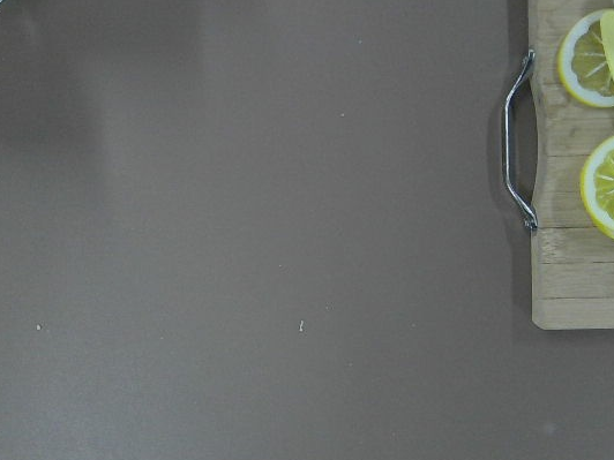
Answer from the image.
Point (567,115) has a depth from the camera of thirty-three centimetres.
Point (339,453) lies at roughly thirty-seven centimetres from the camera.
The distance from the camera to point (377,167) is thirty-six centimetres.
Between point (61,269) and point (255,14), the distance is twenty-two centimetres.
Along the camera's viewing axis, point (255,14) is thirty-five centimetres out.
